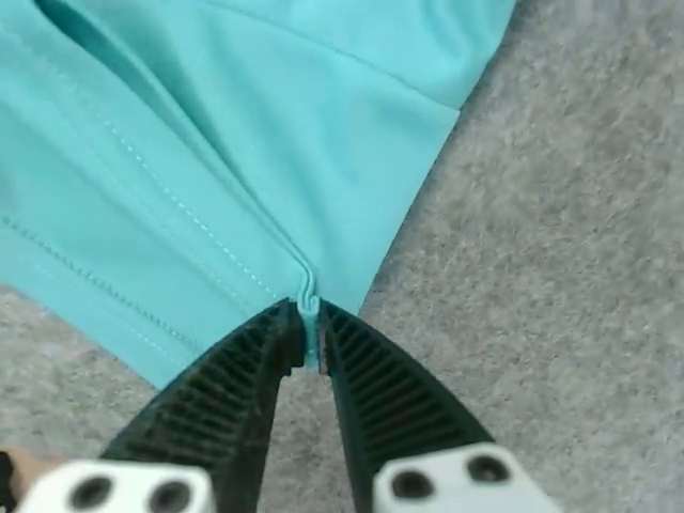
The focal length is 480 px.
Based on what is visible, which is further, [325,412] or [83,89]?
[325,412]

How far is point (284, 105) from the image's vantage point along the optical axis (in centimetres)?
13.8

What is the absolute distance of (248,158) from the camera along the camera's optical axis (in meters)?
0.14

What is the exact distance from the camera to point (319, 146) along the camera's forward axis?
0.464ft

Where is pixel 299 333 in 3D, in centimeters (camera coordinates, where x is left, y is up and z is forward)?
(0.9, -2.2, 12.4)

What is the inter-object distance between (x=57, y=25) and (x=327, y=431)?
15.1cm

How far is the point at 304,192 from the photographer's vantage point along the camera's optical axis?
0.14 metres

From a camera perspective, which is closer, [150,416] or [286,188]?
[150,416]

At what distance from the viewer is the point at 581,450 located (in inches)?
7.70

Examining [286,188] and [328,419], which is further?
[328,419]

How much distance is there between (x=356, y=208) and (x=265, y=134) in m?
0.04

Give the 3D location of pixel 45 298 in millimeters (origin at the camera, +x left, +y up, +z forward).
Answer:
(87, -15, 147)

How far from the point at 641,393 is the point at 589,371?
2.7 centimetres

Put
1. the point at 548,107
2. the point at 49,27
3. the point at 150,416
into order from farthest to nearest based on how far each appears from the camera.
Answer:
the point at 548,107
the point at 49,27
the point at 150,416

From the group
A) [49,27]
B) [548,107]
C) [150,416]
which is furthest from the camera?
[548,107]

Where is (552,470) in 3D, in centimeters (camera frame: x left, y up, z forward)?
(-8.7, -8.9, 19.7)

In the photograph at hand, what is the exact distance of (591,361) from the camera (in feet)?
0.60

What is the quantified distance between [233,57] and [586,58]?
0.10 meters

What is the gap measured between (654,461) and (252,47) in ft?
0.73

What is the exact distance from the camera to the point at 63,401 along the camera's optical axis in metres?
0.16

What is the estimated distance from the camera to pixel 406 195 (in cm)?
14.9

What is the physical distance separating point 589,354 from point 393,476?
0.14m

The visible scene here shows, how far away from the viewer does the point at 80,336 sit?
0.15m
